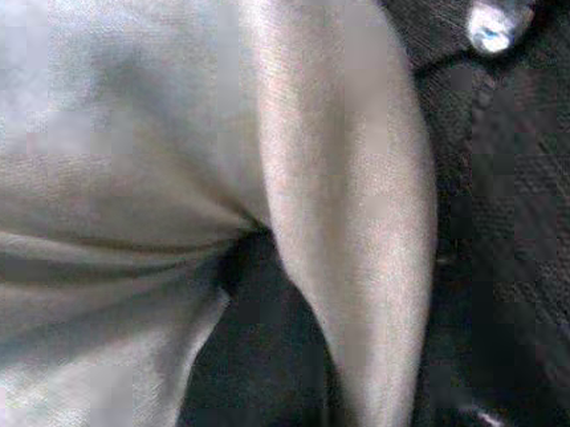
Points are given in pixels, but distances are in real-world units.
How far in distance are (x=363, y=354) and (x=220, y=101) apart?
1.37 inches

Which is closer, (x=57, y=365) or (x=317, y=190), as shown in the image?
(x=317, y=190)

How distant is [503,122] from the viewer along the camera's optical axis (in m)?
0.076

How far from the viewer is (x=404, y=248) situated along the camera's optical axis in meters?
0.064

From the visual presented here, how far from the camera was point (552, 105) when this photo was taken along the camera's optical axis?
7.2 centimetres

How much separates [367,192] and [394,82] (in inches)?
0.60

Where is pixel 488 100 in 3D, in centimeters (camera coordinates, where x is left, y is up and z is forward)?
(-3.0, 1.6, 7.8)

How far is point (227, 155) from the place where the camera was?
0.069m

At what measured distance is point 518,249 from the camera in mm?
73

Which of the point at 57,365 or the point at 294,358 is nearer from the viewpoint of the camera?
the point at 294,358

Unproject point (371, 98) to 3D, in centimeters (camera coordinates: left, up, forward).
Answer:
(-1.1, 1.4, 6.5)

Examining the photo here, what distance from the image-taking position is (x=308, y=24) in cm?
6.2

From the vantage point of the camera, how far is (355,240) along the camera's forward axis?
0.208 ft

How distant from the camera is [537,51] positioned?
7.4 centimetres

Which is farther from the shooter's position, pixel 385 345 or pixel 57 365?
pixel 57 365

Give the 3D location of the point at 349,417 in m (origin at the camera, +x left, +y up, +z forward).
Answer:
(-0.008, -0.024, 0.063)

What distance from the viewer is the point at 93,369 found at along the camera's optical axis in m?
0.087

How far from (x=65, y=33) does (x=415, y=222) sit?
0.048 metres

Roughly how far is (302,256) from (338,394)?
0.017m
